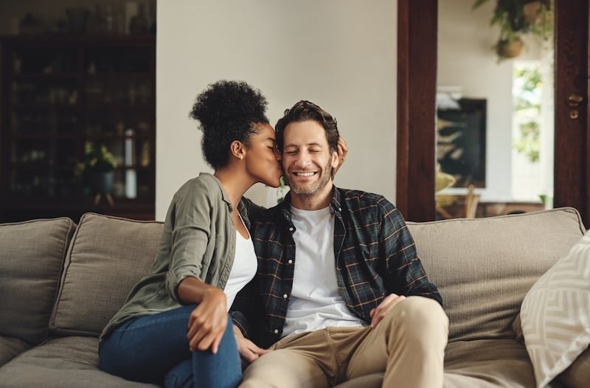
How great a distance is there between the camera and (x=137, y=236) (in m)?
2.19

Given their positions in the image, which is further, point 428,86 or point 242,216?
point 428,86

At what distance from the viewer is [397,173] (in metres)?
2.86

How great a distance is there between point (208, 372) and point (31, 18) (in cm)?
500

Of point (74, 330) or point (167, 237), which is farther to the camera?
point (74, 330)

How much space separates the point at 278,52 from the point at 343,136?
0.50 m

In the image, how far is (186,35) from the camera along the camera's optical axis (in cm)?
290

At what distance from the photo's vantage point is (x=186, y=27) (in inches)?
114

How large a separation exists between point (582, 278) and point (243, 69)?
179 cm

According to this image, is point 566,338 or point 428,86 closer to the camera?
point 566,338

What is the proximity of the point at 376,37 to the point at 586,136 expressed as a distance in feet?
3.55

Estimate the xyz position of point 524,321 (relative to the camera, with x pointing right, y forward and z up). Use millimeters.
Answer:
(673, 1801, -373)

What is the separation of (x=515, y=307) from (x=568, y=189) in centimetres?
116

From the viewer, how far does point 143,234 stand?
2193mm

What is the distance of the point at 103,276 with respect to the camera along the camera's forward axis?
211 cm

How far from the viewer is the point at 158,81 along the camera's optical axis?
291cm

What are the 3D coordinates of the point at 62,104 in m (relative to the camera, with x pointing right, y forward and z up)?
(-2.05, 5.41, 0.79)

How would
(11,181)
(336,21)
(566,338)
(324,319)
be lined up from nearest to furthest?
(566,338) → (324,319) → (336,21) → (11,181)

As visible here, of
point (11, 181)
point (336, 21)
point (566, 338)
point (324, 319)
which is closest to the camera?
point (566, 338)

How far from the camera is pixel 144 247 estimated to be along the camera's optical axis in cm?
216

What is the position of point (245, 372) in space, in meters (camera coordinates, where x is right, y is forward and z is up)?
(-0.13, 1.60, -0.47)

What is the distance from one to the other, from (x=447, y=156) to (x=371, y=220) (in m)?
1.16

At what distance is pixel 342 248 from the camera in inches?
77.0
